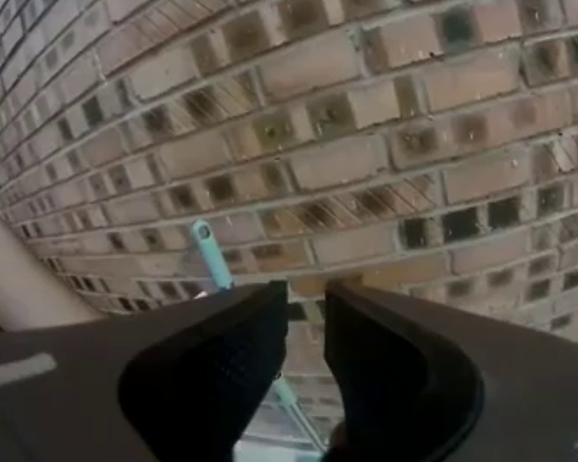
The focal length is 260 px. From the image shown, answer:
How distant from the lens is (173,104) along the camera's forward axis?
1.021ft

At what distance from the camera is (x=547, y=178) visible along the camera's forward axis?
250 mm

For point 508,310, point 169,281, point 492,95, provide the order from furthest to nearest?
point 169,281, point 508,310, point 492,95

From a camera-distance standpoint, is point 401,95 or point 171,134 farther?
point 171,134

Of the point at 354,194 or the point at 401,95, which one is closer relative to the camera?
the point at 401,95

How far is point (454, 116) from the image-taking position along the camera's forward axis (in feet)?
0.791

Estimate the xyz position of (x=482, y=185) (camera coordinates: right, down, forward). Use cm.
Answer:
(23.7, -4.4, 27.8)

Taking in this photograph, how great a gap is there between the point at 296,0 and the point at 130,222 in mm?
453

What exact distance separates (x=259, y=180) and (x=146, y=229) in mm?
254

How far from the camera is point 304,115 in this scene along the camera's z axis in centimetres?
28.0

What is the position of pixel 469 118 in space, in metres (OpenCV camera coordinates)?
(0.202, -0.114, 0.237)

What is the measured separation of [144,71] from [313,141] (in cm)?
25.3

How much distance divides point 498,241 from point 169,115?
0.487 m

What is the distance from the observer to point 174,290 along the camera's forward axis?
535mm

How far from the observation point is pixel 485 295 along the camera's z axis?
1.226 ft

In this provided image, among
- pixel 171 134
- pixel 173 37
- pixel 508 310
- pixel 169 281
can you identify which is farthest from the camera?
pixel 169 281

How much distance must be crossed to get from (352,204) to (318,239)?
0.241ft

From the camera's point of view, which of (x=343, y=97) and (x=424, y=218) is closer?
(x=343, y=97)

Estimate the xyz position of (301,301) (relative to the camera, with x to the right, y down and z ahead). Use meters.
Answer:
(0.020, 0.118, 0.456)

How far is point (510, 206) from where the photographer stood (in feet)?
0.929

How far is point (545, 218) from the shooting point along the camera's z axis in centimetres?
28.1

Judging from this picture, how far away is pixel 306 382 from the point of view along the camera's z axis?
24.51 inches

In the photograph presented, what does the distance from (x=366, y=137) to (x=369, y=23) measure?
0.415 ft
